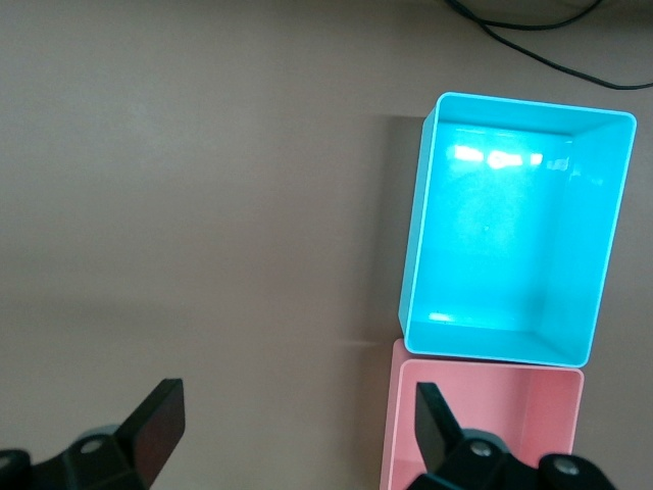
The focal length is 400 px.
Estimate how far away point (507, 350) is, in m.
0.530
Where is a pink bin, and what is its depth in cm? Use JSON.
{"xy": [524, 403], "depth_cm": 62.2}
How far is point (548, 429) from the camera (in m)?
0.575
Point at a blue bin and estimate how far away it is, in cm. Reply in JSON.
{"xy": [520, 183], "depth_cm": 58.1}
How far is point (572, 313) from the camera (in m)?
0.539
